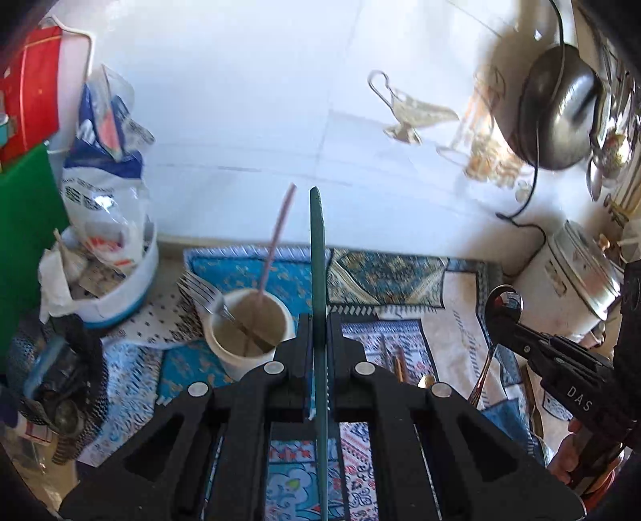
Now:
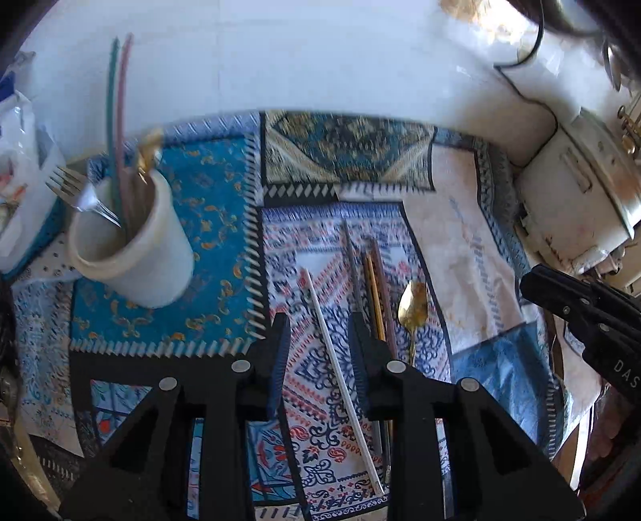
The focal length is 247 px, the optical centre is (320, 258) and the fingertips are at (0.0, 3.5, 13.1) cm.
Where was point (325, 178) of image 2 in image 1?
[369, 301]
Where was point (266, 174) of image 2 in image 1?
[329, 295]
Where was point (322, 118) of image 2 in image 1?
[372, 257]
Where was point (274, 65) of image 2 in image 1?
[347, 218]
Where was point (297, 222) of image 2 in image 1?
[351, 334]
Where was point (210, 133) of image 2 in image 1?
[292, 258]
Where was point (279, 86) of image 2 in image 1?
[347, 228]
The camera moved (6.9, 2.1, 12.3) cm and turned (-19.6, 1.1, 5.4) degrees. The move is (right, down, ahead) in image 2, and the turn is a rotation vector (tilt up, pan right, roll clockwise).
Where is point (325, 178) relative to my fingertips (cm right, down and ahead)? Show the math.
Match in image 1: (369, 301)
Lens distortion: small
With the camera's turn undone = (369, 301) rotated by (19.6, -1.1, -5.4) degrees = (364, 211)
Disparity in x = 364 - 325 = 39 px
Pixels from centre = 364 - 320 = 44 px
Depth = (focal length × move right - pixels from centre × move ahead) / disparity = (247 × 6.9 - 44 × 12.3) / 39 = (1704.3 - 541.2) / 39 = 1163.1 / 39 = 29.8 cm
Right of the camera ≈ 0.5 cm
Down from the camera ≈ -10.0 cm
From the fingertips = (right, down, depth) - fingertips = (0.5, -10.0, 29.8) - (0.0, 3.5, 13.1) = (0.5, -13.5, 16.7) cm
If I closed now, would that point be between the fingertips? no
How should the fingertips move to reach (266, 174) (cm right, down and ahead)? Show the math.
Match in image 1: (329, 295)
Lens distortion: small
With the camera's turn undone = (329, 295) rotated by (19.6, -1.1, -5.4) degrees = (324, 209)
Disparity in x = 324 - 266 = 58 px
Pixels from centre = 324 - 320 = 4 px
Depth = (focal length × move right - pixels from centre × move ahead) / disparity = (247 × 6.9 - 4 × 12.3) / 58 = (1704.3 - 49.2) / 58 = 1655.1 / 58 = 28.5 cm
Right of the camera ≈ -6.6 cm
Down from the camera ≈ -10.2 cm
From the fingertips = (right, down, depth) - fingertips = (-6.6, -10.2, 28.5) - (0.0, 3.5, 13.1) = (-6.6, -13.7, 15.4) cm
If I closed now, would that point be between the fingertips? no
